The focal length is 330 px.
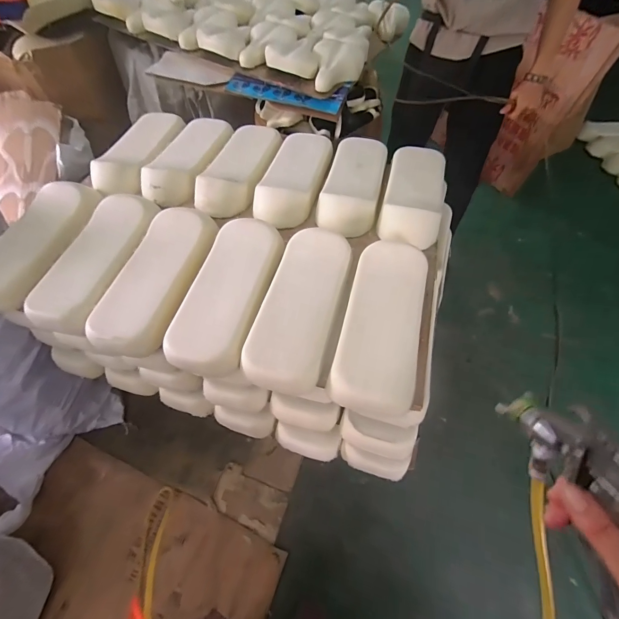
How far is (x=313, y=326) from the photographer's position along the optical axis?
0.662m

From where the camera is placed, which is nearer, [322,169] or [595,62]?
[322,169]

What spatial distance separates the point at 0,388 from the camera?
39.88 inches

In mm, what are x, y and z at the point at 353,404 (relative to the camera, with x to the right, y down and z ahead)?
(85, 183, 640)

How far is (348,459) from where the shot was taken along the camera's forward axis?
779 mm

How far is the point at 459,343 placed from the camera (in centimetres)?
143.8

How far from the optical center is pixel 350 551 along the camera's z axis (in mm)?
1103

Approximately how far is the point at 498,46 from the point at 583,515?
1.188 m

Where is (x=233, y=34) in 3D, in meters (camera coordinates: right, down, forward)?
(-0.276, -1.000, 1.201)

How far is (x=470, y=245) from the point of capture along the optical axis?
158.8 cm

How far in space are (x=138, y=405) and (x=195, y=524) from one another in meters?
0.472

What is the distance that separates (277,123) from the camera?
1.242 metres

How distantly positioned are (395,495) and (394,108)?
137.1 centimetres

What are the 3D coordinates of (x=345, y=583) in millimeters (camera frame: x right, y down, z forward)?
(117, 885, 1068)

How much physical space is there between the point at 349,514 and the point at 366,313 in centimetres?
84.1

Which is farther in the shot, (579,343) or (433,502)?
(579,343)

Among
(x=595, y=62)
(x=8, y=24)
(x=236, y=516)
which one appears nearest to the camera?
(x=236, y=516)

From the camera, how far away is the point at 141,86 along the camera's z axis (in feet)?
4.626

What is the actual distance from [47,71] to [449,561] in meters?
2.346

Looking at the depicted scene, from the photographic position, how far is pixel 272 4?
1.366 metres

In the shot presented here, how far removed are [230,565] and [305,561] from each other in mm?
242

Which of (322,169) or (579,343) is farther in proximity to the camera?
(579,343)

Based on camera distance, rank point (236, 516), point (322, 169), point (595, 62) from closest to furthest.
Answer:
point (322, 169) → point (236, 516) → point (595, 62)
